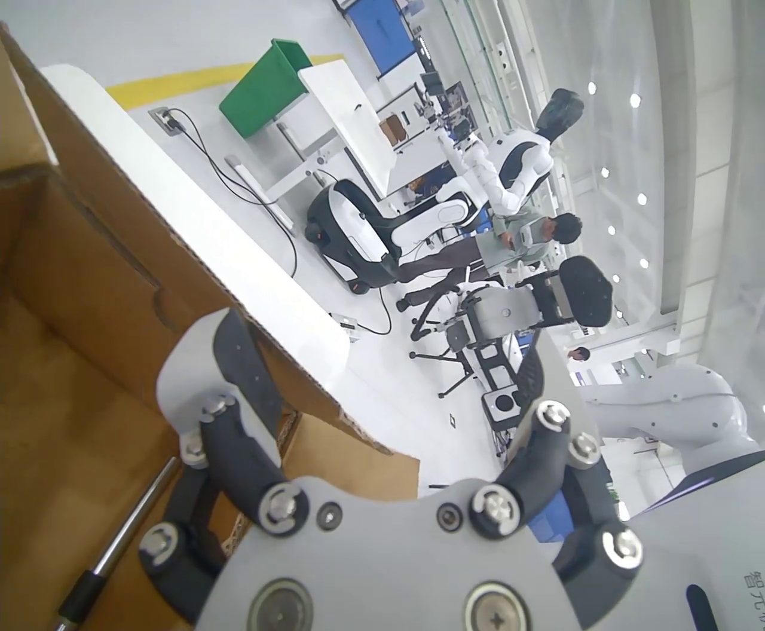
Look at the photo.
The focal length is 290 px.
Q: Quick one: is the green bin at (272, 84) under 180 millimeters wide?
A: No.
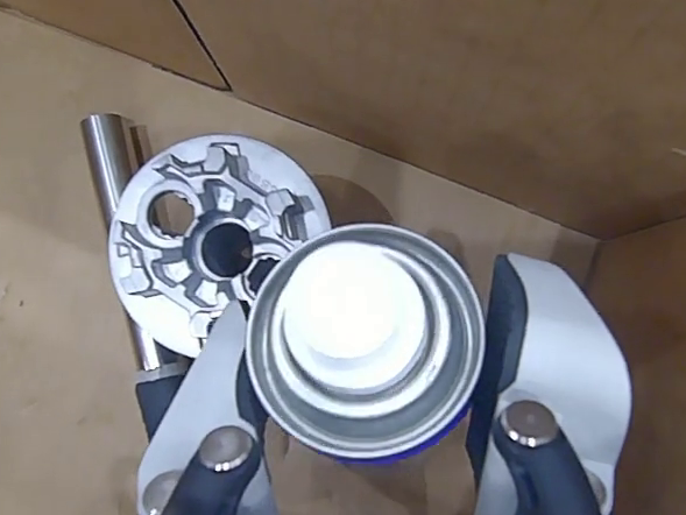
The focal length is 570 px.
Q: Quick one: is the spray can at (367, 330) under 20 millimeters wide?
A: No.
